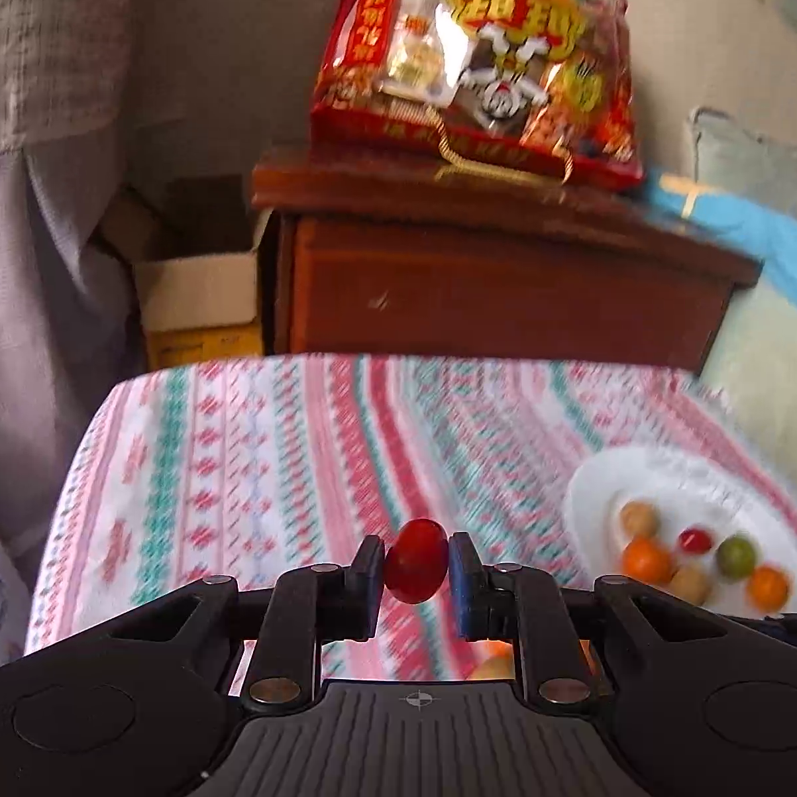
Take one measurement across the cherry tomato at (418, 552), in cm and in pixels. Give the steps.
Real size ≈ 2.7 cm
Edges: (406, 603), (427, 519)
Apparent size = √((427 - 406)² + (603 - 519)²) = 87 px
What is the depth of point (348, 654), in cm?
20.9
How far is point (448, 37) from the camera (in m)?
0.410
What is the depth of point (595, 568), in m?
0.255
